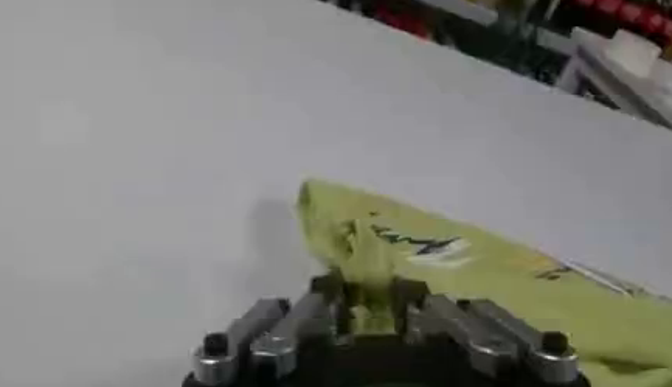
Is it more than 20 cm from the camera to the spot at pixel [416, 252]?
Yes
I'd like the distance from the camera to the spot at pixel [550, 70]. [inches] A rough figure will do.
Close to 59 in.
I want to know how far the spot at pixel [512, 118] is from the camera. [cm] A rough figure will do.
I'd say 51 cm.
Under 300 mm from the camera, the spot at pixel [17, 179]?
Yes
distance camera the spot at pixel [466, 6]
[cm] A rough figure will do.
The depth is 129 cm.
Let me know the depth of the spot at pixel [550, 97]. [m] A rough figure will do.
Depth: 0.62 m.
